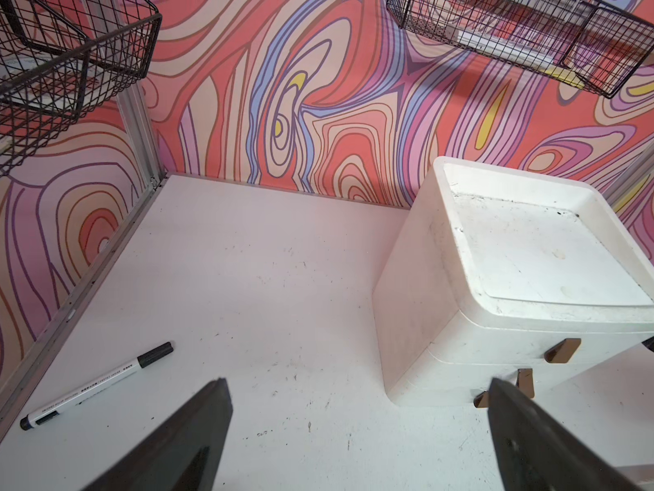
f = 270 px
Seen from the wrist camera, the brown handle at (558, 355) is offset from the fingertips by 8 inches to the right.
The brown handle at (558, 355) lies ahead of the gripper tips, along the gripper axis, by 6 inches.
